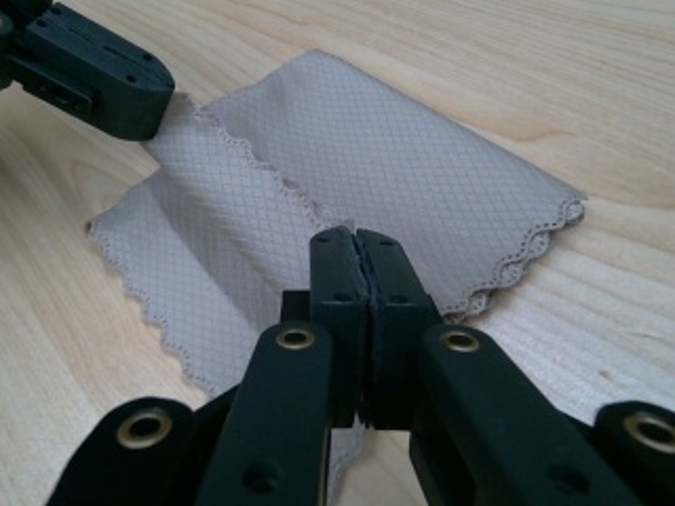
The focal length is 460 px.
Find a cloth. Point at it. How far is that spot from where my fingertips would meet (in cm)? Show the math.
Where the fingertips would meet: at (349, 288), depth ≈ 11.2 cm
Cloth: at (315, 152), depth ≈ 17.2 cm
Forward = object depth − fingertip depth = 17.2 − 11.2 = 6.0 cm
Right of the fingertips ≈ -0.8 cm
Down from the fingertips ≈ -4.6 cm
Total distance = √(forward² + right² + down²) = √(6.0² + (-0.8)² + (-4.6)²) = 7.6 cm
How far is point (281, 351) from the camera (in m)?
0.068
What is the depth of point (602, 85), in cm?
17.1
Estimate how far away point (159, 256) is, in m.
0.165
